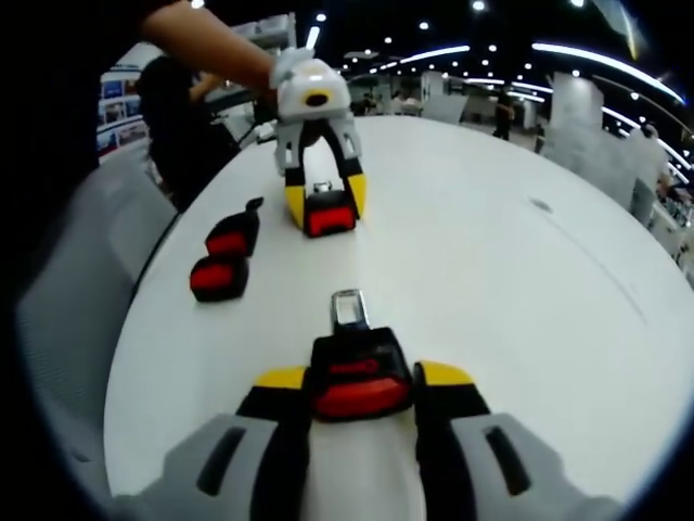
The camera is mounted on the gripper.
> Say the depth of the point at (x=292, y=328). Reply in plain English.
Roughly 15.1 cm from the viewpoint.
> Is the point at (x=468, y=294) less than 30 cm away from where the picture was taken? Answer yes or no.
Yes.
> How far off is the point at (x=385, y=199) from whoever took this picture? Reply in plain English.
29.2 cm.
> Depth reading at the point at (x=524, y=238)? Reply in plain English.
Roughly 21.3 cm from the viewpoint.
